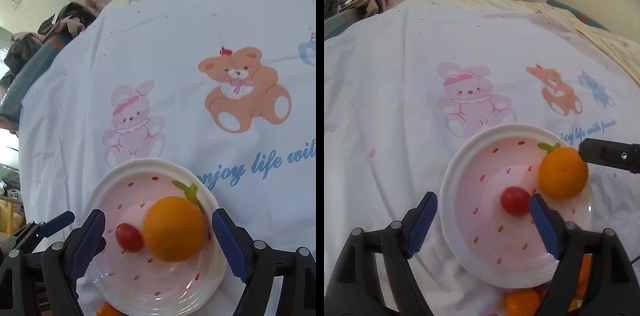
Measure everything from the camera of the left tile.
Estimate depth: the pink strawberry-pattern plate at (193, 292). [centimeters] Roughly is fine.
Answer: 13 cm.
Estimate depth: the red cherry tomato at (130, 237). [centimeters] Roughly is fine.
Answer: 17 cm.
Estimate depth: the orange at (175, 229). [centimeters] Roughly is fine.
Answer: 13 cm.
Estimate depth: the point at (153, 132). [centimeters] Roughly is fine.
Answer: 22 cm.
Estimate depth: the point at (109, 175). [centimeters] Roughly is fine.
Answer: 22 cm.
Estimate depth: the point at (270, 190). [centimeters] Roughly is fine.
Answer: 13 cm.
